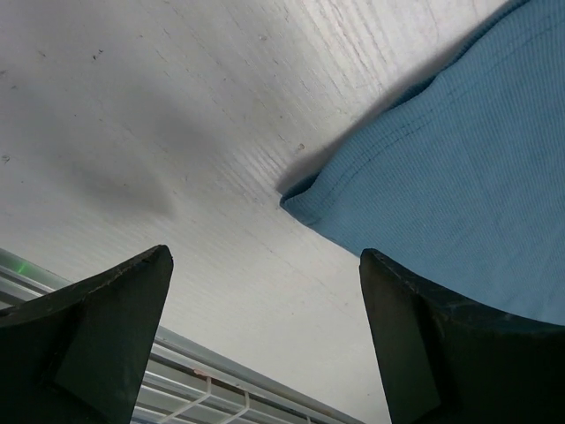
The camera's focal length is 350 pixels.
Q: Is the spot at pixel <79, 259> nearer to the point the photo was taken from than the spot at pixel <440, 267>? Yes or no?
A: yes
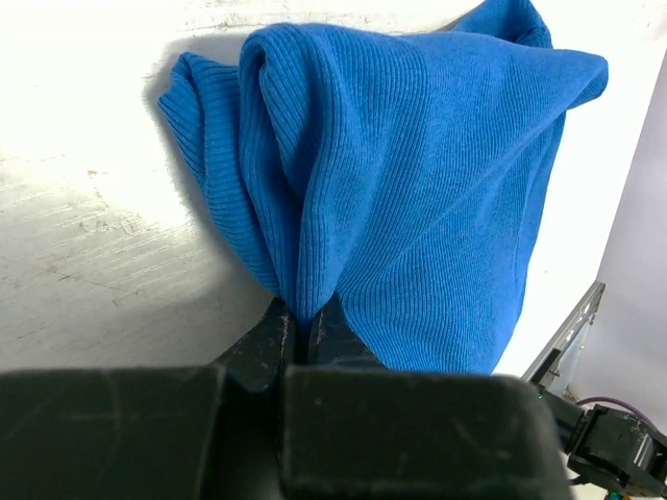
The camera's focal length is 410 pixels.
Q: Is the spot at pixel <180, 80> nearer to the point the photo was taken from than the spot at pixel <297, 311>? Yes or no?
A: yes
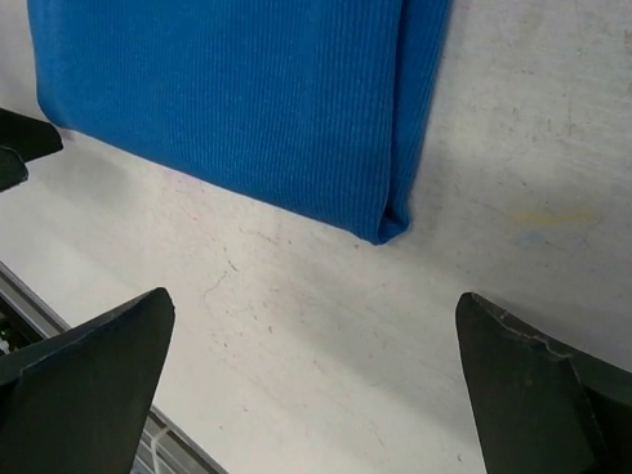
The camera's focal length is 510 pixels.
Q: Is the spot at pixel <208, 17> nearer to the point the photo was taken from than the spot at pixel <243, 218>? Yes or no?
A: yes
